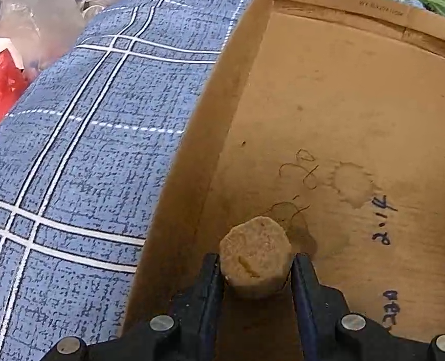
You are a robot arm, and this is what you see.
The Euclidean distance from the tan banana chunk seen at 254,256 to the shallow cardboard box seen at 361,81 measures 6.5 in.
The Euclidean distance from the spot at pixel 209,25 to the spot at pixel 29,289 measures 9.2 in.
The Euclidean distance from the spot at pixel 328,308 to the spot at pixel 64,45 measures 26.6 in.
